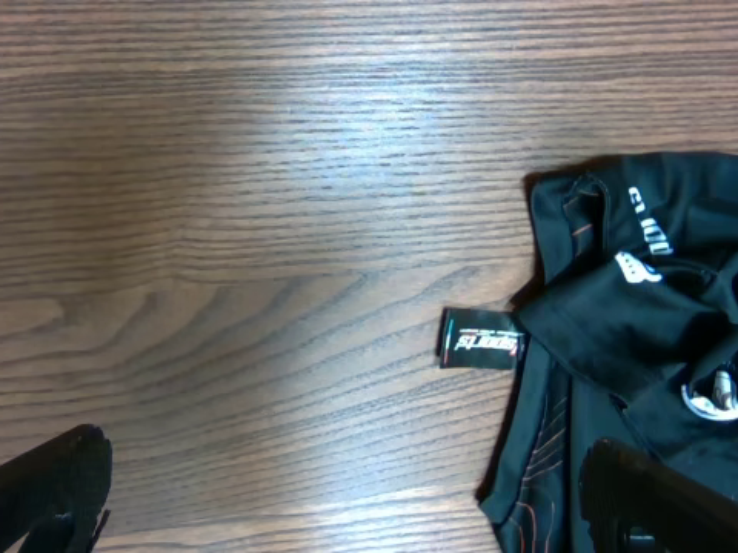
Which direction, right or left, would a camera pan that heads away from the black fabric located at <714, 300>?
left
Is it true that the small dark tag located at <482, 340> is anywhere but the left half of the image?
yes
